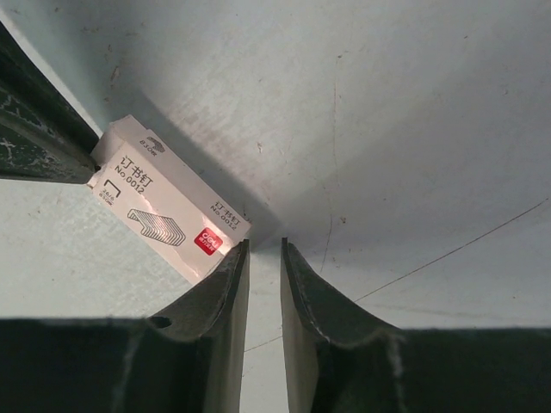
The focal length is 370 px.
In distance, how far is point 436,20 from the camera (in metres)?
0.109

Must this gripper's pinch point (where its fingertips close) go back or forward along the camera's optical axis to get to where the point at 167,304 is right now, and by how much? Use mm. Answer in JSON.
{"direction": "forward", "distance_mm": 29}

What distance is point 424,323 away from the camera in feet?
0.503

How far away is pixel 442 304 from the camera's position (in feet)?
0.485

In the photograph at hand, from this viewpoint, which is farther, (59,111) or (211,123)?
(211,123)

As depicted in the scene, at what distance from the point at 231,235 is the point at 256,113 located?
45 millimetres

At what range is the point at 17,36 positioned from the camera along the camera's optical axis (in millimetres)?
137

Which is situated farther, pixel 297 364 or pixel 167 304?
pixel 167 304

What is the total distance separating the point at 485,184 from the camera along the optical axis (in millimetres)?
126

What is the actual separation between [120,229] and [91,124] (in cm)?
4.7

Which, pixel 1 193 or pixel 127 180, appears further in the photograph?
pixel 1 193

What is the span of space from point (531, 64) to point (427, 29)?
0.104 feet

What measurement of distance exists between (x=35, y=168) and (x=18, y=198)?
0.071 metres

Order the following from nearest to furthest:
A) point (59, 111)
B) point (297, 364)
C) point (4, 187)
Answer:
point (297, 364) → point (59, 111) → point (4, 187)

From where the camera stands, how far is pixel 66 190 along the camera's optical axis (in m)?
0.163

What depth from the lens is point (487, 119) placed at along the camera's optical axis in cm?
11.7

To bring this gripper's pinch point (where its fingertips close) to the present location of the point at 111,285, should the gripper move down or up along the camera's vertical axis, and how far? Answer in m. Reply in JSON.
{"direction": "down", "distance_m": 0.022}

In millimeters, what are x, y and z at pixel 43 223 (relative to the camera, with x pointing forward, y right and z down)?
(174, -111, 8)

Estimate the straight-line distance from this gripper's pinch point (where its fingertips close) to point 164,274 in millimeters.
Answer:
53

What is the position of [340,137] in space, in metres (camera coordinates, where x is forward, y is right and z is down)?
(0.129, 0.022, -0.024)

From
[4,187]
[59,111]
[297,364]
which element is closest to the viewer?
[297,364]

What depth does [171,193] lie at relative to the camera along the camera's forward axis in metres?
0.132

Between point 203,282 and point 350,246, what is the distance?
2.66 inches

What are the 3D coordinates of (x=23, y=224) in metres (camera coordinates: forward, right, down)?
(0.177, -0.123, 0.009)

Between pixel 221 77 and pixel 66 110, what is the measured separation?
5.2 cm

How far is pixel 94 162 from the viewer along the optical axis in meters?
0.129

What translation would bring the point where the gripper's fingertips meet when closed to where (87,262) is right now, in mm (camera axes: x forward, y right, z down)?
(29, -87, 11)
